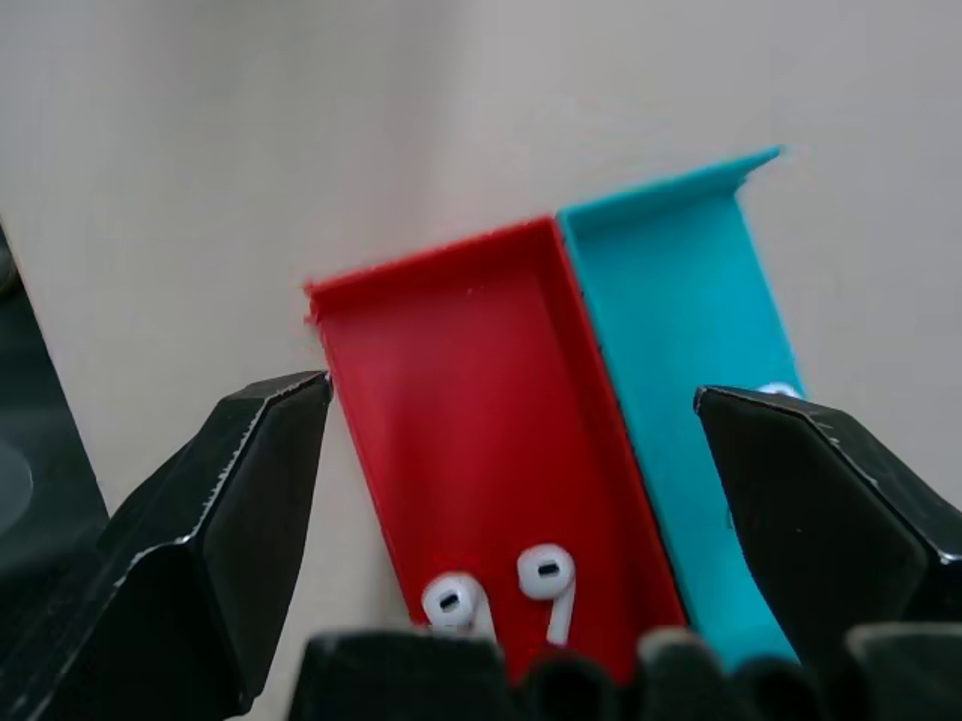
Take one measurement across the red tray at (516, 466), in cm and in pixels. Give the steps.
True size: about 7.5 cm
Endpoints: (378, 512), (625, 431)
Size in pixels = sqrt((625 - 378)^2 + (512 - 431)^2) = 260 px
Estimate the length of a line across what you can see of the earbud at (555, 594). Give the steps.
True size: about 1.4 cm
Endpoints: (526, 594), (573, 594)
Size in pixels = 573 - 526 = 47 px
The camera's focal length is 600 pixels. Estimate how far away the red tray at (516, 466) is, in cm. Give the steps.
Depth = focal length * true size / size in pixels = 600 * 7.5 / 260 = 17.3 cm
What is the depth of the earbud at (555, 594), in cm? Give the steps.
Depth = focal length * true size / size in pixels = 600 * 1.4 / 47 = 17.9 cm
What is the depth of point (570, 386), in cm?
17.8
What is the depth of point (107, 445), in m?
0.16
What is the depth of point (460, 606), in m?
0.16
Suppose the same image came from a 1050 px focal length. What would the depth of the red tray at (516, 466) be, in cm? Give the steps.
Depth = focal length * true size / size in pixels = 1050 * 7.5 / 260 = 30.3 cm
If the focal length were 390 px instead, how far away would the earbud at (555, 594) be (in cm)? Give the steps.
Depth = focal length * true size / size in pixels = 390 * 1.4 / 47 = 11.6 cm
